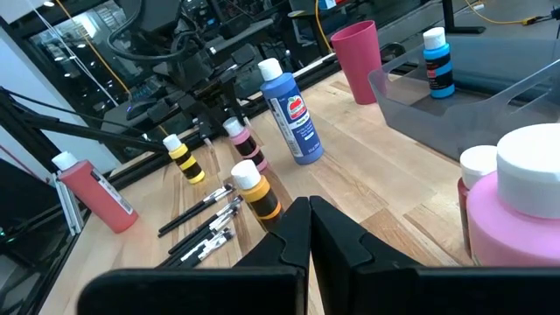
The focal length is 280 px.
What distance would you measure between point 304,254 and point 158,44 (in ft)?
1.307

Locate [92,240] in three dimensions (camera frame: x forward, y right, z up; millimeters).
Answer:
(536, -371, -155)

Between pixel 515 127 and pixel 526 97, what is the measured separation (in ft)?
0.232

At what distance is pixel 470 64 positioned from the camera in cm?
42.0

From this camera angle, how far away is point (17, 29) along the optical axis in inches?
114.83

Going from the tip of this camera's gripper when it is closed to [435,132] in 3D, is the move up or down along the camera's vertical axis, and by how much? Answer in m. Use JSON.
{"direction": "up", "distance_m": 0.050}

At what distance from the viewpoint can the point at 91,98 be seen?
3.331 meters

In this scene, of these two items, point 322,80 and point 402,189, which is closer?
point 402,189

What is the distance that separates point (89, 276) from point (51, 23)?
378.1 cm

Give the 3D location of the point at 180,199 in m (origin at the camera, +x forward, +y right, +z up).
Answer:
(0.529, -0.198, -0.075)

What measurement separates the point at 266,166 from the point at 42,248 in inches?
19.51

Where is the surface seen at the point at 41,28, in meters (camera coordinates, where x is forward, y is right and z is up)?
(2.994, -2.611, 1.389)

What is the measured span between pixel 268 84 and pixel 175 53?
0.420ft

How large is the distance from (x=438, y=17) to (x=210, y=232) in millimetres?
3859

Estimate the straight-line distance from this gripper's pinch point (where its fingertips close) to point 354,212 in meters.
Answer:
0.235

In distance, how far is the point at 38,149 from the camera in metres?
0.593

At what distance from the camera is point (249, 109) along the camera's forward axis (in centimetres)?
72.8

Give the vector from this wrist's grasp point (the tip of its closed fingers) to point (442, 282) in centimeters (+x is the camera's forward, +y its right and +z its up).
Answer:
(-7.4, 0.9, 0.3)

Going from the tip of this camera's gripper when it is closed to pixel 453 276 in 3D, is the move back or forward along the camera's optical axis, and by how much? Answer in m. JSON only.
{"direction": "back", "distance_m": 0.075}

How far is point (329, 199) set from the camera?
364mm

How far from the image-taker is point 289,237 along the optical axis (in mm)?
71

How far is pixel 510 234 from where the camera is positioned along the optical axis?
0.431 ft

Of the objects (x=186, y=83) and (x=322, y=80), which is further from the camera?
(x=322, y=80)

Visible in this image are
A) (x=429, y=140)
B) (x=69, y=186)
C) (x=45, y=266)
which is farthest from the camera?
(x=45, y=266)

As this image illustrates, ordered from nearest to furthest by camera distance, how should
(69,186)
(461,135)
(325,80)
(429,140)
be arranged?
(461,135) → (429,140) → (69,186) → (325,80)

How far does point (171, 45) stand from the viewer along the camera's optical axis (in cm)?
38.7

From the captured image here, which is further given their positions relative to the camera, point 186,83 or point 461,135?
point 186,83
